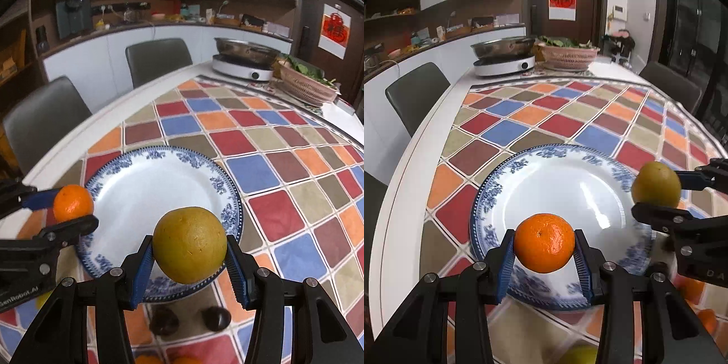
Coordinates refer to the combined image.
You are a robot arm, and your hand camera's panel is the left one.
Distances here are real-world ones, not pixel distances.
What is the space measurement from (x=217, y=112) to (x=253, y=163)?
16.8 cm

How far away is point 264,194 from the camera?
8.84 inches

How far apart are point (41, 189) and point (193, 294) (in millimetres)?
309

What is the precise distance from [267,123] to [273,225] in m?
0.249

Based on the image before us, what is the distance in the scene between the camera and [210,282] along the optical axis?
14.7 centimetres

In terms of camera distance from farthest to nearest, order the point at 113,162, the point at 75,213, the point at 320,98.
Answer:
the point at 320,98 → the point at 113,162 → the point at 75,213

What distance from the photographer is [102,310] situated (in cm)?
4.5

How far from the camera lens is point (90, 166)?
0.271 m

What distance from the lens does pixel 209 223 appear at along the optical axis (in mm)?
93

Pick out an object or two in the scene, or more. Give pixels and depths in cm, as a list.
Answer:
- yellow-green round fruit [190,244]: 8.6 cm

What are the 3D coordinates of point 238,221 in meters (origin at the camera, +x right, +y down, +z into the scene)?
(0.065, 0.044, 0.187)

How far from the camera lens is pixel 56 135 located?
568mm

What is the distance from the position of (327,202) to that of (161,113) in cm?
37.2

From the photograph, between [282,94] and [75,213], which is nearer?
[75,213]

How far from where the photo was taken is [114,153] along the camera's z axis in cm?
28.8

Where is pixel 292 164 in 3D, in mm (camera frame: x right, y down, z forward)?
(196, -34, 260)

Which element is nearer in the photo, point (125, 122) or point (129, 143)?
point (129, 143)

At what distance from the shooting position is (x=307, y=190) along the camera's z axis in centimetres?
22.6
